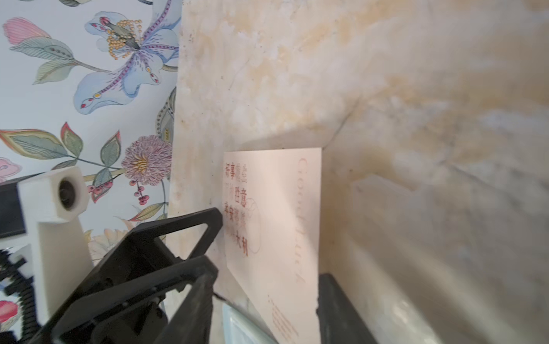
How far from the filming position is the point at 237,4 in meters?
0.183

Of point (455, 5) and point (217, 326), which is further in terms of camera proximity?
point (217, 326)

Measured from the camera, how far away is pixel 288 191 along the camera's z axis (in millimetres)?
134

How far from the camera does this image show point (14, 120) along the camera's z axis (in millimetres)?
328

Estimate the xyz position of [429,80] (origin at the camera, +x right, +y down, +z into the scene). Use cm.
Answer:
(4.7, -2.6, 7.9)

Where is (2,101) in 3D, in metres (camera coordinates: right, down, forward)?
(-0.354, -0.085, 0.314)

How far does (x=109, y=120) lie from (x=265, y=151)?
34.7 centimetres

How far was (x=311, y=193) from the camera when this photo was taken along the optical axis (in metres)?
0.118

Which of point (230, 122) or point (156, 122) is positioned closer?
point (230, 122)

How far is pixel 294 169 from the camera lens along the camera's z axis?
12.9 centimetres

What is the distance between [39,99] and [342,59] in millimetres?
418

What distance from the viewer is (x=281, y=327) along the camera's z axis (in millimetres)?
148

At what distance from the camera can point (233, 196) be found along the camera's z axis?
0.199 metres

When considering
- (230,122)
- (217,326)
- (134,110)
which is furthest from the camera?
(134,110)

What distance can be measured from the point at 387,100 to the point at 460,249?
0.047 m

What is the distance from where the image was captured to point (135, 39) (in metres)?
0.355

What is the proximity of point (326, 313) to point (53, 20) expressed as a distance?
1.413 feet

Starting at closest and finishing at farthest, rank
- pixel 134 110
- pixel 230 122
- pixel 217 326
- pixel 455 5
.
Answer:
pixel 455 5
pixel 230 122
pixel 217 326
pixel 134 110

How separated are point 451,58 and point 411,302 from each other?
0.072 m

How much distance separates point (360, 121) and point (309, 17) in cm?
5.7

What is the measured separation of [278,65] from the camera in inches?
5.66

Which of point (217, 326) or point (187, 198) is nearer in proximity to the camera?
point (217, 326)

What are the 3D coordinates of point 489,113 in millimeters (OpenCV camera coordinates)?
(55, -14, 68)
